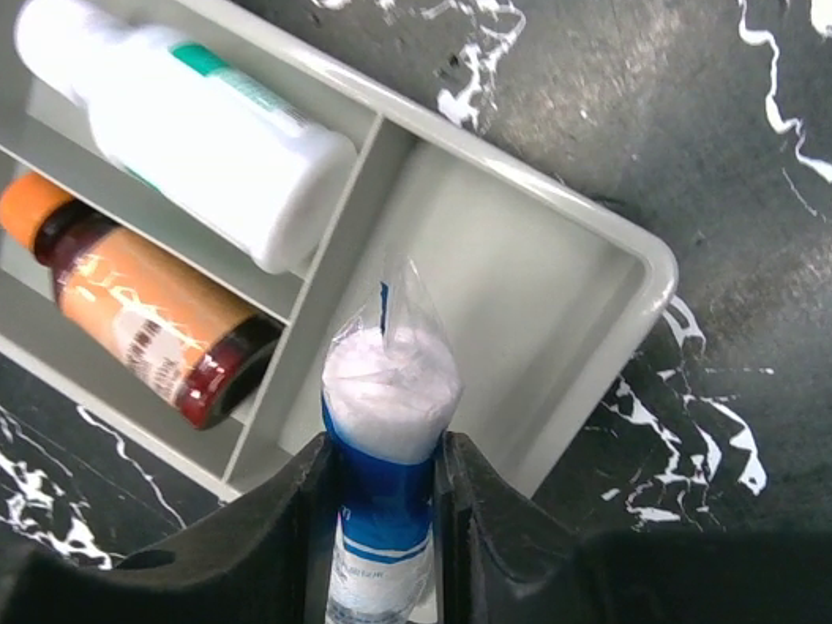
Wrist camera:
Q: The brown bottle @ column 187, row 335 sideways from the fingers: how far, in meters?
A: 0.063 m left
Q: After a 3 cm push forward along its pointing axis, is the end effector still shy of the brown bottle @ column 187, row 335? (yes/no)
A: yes
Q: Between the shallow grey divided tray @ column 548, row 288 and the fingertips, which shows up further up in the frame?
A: the shallow grey divided tray @ column 548, row 288
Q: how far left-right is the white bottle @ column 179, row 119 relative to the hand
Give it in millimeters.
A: 57 mm left
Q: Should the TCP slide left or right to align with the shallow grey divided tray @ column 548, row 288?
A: right
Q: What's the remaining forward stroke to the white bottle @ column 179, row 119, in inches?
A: around 3.2 in
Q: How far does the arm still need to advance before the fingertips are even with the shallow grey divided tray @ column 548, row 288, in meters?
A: around 0.063 m
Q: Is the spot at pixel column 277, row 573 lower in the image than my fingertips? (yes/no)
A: yes
